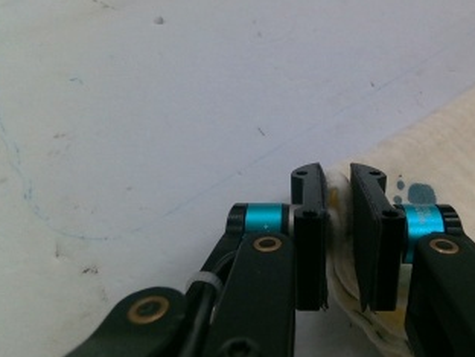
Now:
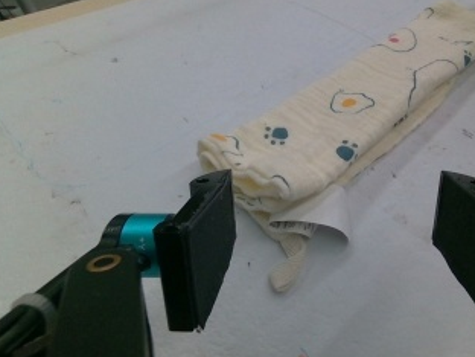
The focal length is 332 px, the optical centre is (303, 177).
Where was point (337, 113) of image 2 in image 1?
out of view
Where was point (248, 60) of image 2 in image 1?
[350, 38]
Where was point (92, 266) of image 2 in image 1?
on the gripper
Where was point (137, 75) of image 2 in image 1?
[191, 48]
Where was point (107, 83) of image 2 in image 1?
[148, 57]
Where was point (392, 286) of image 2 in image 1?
out of view
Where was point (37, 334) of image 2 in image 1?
on the gripper
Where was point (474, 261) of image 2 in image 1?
on the gripper
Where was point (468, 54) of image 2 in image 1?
out of view
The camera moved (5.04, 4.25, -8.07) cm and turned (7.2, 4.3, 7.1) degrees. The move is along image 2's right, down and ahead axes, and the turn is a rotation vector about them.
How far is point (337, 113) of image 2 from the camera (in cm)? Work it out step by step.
Same point in image 1: out of view, so can't triangulate
Depth ≈ 21.0 cm
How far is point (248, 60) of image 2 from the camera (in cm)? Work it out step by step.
Same point in image 1: (350, 38)
Lens distortion: small
Corrected for the turn = (350, 38) rotated by (-7.2, -4.3, -7.1) degrees = (309, 82)
Disparity in x = 309 - 248 = 61 px
Pixels from centre = 309 - 303 = 6 px
Depth = (focal length × move right - pixels from centre × move ahead) / disparity = (332 × 5.04 - 6 × (-8.07)) / 61 = (1673.28 - (-48.42)) / 61 = 1721.7 / 61 = 28.2 cm
